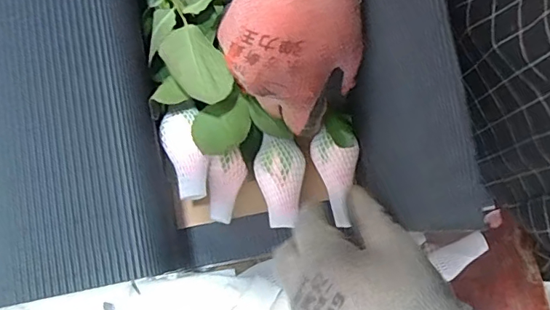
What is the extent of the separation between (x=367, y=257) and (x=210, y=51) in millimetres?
169

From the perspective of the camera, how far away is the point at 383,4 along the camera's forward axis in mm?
259

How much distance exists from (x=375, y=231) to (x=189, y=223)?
0.480 ft

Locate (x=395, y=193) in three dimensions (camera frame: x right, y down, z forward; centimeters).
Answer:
(7.2, 2.3, 28.9)

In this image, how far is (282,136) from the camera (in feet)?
1.099

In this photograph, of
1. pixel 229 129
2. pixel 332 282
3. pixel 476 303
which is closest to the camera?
pixel 332 282

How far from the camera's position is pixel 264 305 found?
371 mm

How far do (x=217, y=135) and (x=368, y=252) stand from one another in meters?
0.123

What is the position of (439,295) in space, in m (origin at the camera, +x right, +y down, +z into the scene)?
(0.084, 0.072, 0.246)

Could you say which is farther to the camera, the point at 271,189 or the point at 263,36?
the point at 271,189

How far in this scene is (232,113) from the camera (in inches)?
13.05

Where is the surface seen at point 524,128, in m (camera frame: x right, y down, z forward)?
(0.118, -0.013, 0.228)

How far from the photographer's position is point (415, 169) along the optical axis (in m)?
0.256

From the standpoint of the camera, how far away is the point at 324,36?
27.0cm

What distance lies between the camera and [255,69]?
11.03 inches

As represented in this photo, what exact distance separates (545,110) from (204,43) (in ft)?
0.689

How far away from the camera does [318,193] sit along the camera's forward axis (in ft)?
1.186

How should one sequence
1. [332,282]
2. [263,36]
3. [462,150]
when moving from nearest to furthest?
[462,150]
[332,282]
[263,36]

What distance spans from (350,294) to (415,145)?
0.083 metres

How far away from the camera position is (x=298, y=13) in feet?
0.869

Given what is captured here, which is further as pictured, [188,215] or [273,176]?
[188,215]

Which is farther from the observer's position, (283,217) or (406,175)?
(283,217)
